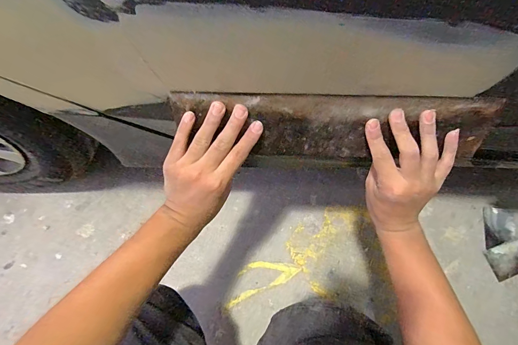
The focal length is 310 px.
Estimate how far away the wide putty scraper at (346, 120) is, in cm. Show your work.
Opposite edges: (173, 118), (494, 124)
Physical size ≈ 38.7 cm
Size in pixels = √((494 − 173)² + (124 − 118)²) = 321 px
Depth = focal length × physical size ÷ size in pixels = 310 × 38.7 ÷ 321 = 37.4 cm
